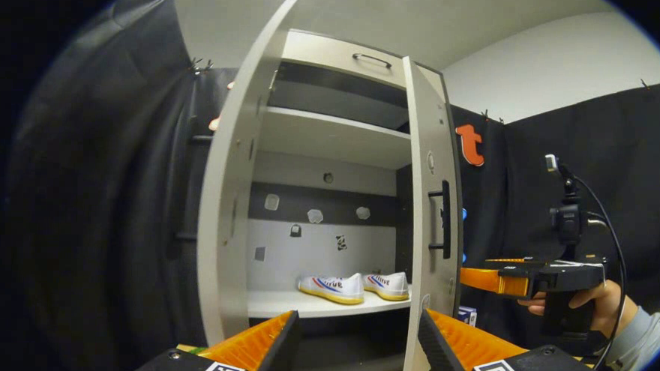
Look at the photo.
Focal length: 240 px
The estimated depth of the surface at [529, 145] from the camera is 103.3 cm.
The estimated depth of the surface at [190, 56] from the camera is 77.4 cm.
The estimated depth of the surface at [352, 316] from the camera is 64.5 cm.
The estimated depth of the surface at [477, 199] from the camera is 95.9 cm.
